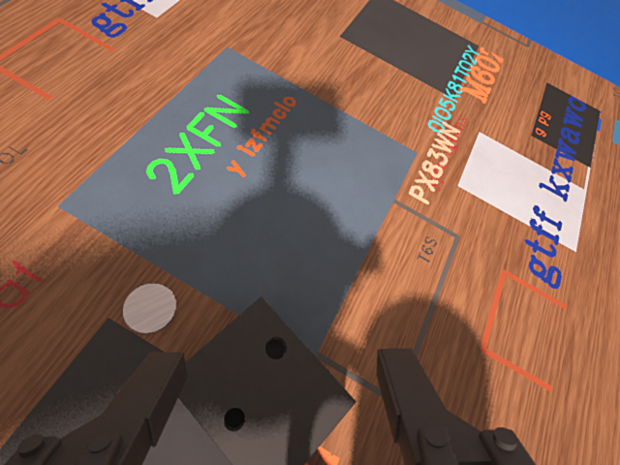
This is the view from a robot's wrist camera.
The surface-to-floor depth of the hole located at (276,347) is 1.0 centimeters.
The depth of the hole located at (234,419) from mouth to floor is 1.6 centimeters.
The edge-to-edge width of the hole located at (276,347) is 1.0 centimeters.
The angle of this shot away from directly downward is 26°.
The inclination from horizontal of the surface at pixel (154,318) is 0°.
